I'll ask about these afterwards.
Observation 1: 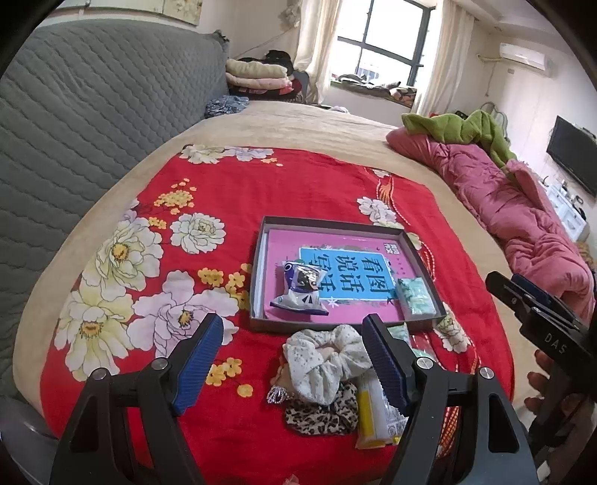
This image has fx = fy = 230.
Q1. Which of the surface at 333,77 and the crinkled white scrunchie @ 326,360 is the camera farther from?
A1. The surface at 333,77 sits farther back.

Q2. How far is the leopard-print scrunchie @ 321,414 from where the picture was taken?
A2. I'd estimate 0.206 metres.

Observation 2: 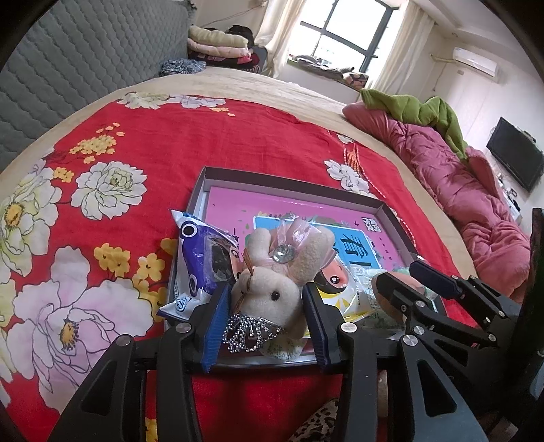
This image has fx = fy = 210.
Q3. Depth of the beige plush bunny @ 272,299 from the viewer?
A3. About 0.112 metres.

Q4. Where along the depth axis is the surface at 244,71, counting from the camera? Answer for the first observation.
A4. Close to 1.314 metres.

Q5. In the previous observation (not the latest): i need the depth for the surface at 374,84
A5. Roughly 2.168 metres from the viewpoint.

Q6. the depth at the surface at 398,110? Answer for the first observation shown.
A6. Depth: 2.315 metres.

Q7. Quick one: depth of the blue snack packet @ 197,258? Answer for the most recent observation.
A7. Close to 0.137 metres.

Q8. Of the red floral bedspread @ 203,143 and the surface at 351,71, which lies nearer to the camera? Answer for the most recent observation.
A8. That would be the red floral bedspread @ 203,143.

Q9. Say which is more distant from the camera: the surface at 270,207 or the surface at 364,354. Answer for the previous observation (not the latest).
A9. The surface at 270,207 is the more distant one.

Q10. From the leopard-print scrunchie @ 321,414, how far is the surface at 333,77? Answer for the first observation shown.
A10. It comes to 3.136 metres.

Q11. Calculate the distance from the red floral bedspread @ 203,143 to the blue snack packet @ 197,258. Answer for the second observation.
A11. 0.260 metres or so.

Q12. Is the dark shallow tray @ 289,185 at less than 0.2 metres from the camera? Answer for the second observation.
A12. No

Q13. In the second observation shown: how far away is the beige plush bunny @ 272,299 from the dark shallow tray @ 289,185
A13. 0.204 metres or so.

